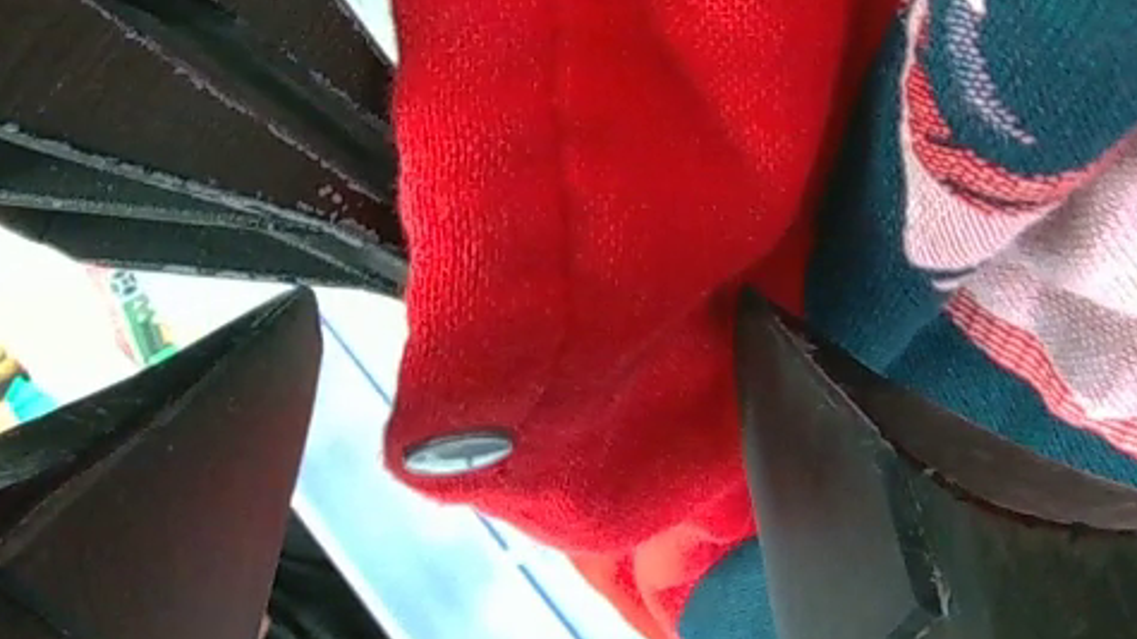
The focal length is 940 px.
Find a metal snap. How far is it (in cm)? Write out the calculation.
Pixel: (463, 455)
Endpoints: (402, 463), (511, 445)
Size in the image = √((511 − 402)² + (463 − 445)²) = 110 px
Actual size ≈ 1.4 cm
Depth = focal length × actual size / size in the image = 940 × 1.4 / 110 = 12.0 cm
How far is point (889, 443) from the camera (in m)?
0.086
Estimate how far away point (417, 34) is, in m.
0.105
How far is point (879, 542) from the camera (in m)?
0.079
